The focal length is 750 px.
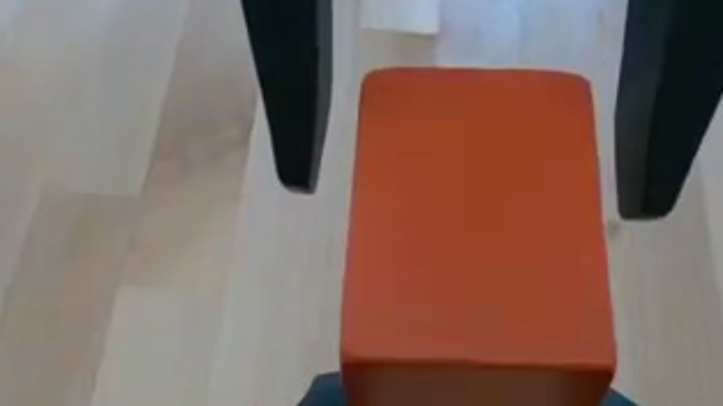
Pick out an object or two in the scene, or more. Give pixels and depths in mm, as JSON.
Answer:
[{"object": "block", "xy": [476, 208], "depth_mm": 90}]

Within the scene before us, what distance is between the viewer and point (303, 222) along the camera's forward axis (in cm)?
36.3

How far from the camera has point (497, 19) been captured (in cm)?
44.2

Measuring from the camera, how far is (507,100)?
0.100 metres

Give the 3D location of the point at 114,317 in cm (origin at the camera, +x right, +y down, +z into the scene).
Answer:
(-10.9, 5.1, 33.4)

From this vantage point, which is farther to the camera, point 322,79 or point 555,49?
point 555,49

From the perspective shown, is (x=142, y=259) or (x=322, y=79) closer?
(x=322, y=79)

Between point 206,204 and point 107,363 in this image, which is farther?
point 206,204

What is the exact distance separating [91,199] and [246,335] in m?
0.105

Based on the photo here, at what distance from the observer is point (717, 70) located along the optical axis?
91 mm

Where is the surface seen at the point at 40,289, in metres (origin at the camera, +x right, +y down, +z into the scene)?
(-0.143, 0.039, 0.340)

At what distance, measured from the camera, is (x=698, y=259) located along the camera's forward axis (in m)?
0.360

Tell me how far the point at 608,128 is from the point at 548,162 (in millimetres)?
331

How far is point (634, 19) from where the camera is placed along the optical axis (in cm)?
10.8

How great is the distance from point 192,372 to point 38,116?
16.4cm

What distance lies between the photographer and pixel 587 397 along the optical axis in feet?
0.274

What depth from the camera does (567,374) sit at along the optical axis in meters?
0.079

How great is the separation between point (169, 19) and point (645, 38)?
37.0 cm
